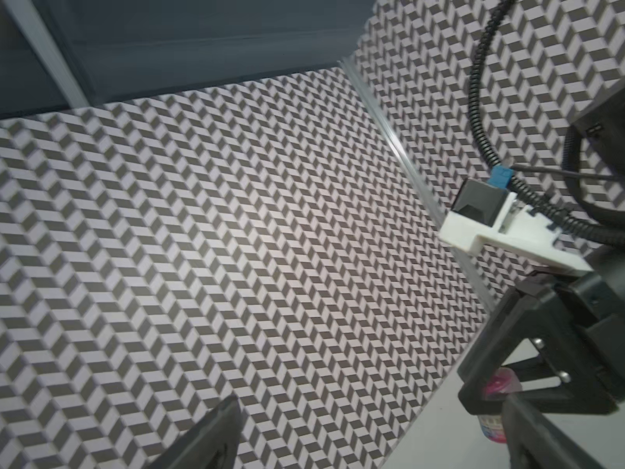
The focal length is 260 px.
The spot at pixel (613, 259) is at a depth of 12.4 centimeters.
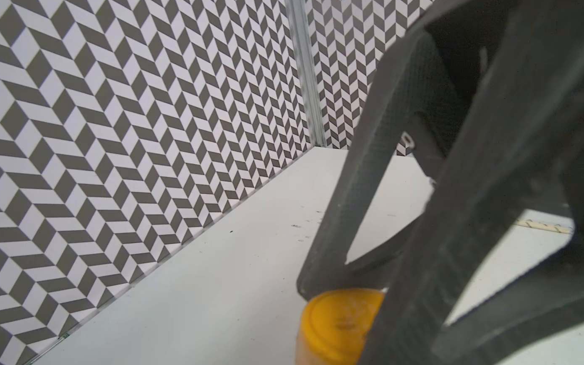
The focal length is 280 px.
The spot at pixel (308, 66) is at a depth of 73.1 centimeters.
